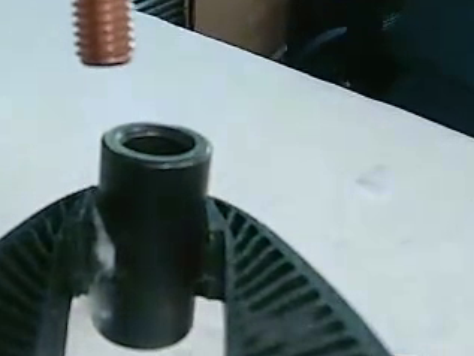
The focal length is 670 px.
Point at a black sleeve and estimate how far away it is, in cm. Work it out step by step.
Pixel: (153, 225)
Opposite edges: (139, 349), (159, 124)
Span in the image = sqrt((159 - 139)^2 + (349 - 124)^2) = 226 px
Physical span ≈ 4.1 cm
Depth = focal length * physical span / span in the image = 670 * 4.1 / 226 = 12.2 cm
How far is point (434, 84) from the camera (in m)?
0.480
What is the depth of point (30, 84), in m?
0.445
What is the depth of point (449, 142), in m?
0.429
